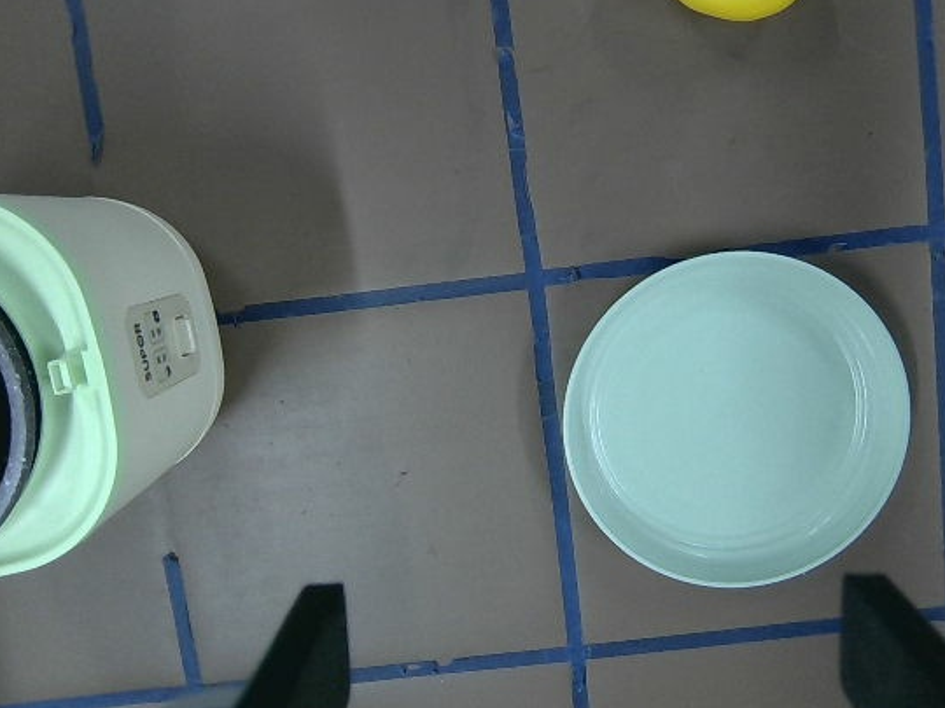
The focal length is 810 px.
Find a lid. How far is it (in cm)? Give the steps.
Position in the image: (737, 408)
Opposite edges: (564, 419), (909, 419)
Size in pixels = 909 - 564 = 345 px
True size: about 20.4 cm
Distance = focal length * true size / size in pixels = 810 * 20.4 / 345 = 47.9 cm
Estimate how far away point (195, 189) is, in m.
0.48
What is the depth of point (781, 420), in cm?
49.2
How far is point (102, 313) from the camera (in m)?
0.34
